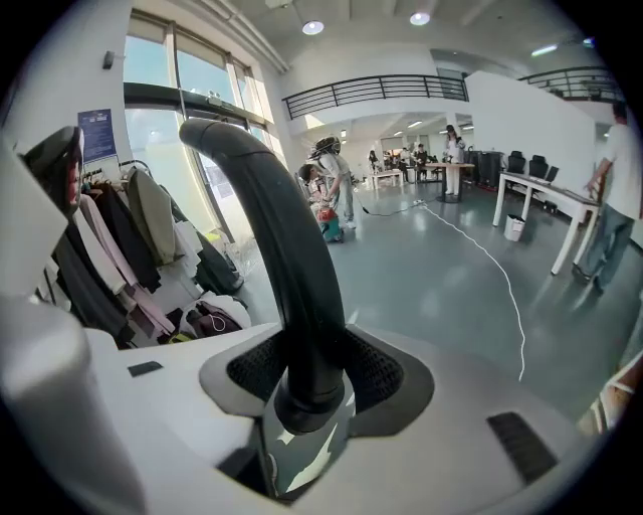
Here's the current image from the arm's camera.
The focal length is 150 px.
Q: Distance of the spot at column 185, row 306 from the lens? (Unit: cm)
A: 114.5 centimeters, roughly.
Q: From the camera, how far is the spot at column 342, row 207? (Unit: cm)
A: About 247.3 centimeters.
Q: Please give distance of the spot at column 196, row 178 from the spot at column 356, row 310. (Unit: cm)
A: Close to 249.7 centimeters.
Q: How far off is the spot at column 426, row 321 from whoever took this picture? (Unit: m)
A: About 0.853 meters from the camera.
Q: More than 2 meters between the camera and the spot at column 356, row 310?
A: No.
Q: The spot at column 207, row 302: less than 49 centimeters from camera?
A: No.
